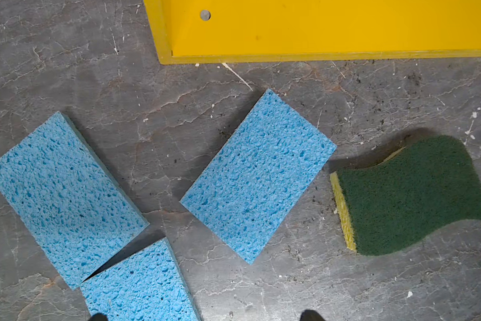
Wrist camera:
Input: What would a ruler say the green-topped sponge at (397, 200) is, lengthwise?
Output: 11.4 cm.
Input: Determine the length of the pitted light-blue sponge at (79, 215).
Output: 11.8 cm.
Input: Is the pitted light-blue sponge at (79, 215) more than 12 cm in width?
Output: No.
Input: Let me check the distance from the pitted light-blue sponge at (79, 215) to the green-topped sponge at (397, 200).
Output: 25.9 cm.
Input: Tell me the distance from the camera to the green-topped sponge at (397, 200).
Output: 21.6 cm.
